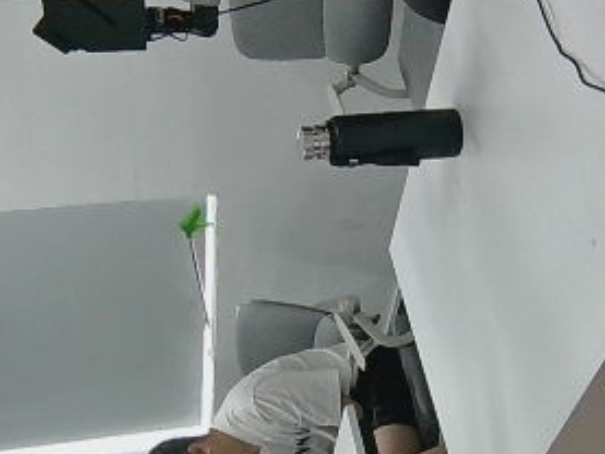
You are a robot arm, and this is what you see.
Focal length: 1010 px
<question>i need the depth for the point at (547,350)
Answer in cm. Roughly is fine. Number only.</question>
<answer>119</answer>
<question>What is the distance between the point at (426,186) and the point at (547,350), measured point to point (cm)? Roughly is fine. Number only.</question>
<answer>46</answer>
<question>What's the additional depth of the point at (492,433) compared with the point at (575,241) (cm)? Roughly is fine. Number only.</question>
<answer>29</answer>
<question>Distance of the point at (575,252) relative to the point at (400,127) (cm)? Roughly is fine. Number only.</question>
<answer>37</answer>
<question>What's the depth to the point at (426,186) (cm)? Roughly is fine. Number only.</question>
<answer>159</answer>
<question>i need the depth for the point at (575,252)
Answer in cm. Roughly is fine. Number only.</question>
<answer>110</answer>
